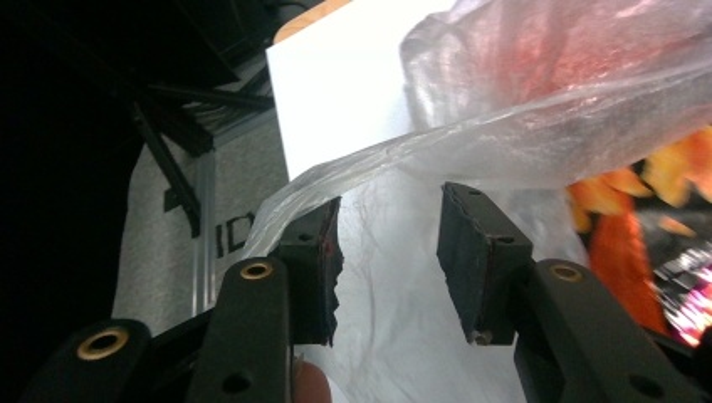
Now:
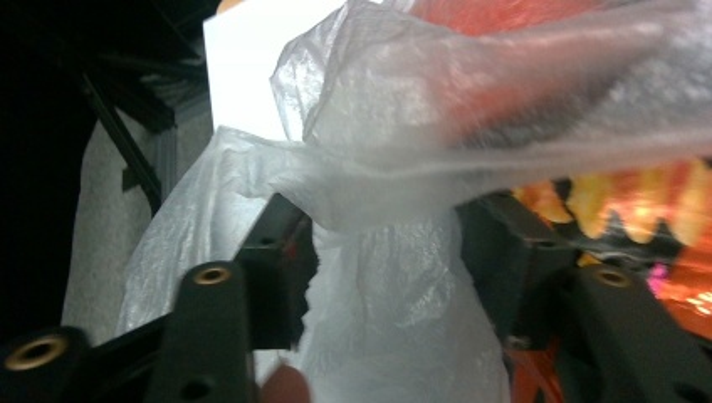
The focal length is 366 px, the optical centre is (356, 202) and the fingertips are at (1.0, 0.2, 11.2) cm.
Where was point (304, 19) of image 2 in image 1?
[363, 41]
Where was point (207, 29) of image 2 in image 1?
[271, 53]
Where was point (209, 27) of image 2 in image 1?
[273, 51]
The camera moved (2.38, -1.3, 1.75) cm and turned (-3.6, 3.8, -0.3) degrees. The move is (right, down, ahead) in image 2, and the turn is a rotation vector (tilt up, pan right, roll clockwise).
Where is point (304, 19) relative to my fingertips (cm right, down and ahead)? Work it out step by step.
In image 1: (363, 41)
Lens distortion: small
With the camera's turn undone = (363, 41) rotated by (3.6, -3.8, 0.3) degrees = (339, 13)
Parallax in x = 339 - 304 = 35 px
Pixels from centre = 339 - 356 = -17 px
Depth = (focal length * move right - pixels from centre * move ahead) / parallax = (366 * 2.38 - (-17) * 1.75) / 35 = (871.08 - (-29.75)) / 35 = 900.83 / 35 = 25.7 cm
Right of the camera = (x - centre x) * depth / focal length = (304 - 356) * 25.7 / 366 = -3.7 cm
Down from the camera = (y - centre y) * depth / focal length = (19 - 202) * 25.7 / 366 = -12.8 cm
From the fingertips = (right, down, depth) - fingertips = (-3.7, -12.8, 25.7) - (1.0, 0.2, 11.2) = (-4.7, -13.0, 14.5) cm
Between the fingers? no
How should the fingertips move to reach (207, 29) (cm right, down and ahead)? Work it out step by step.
In image 1: (271, 53)
Lens distortion: small
With the camera's turn undone = (271, 53) rotated by (3.6, -3.8, 0.3) degrees = (243, 22)
Parallax in x = 243 - 207 = 36 px
Pixels from centre = 243 - 356 = -113 px
Depth = (focal length * move right - pixels from centre * move ahead) / parallax = (366 * 2.38 - (-113) * 1.75) / 36 = (871.08 - (-197.75)) / 36 = 1068.83 / 36 = 29.7 cm
Right of the camera: about -12.2 cm
Down from the camera: about -14.2 cm
From the fingertips = (right, down, depth) - fingertips = (-12.2, -14.2, 29.7) - (1.0, 0.2, 11.2) = (-13.2, -14.4, 18.5) cm
Between the fingers? no
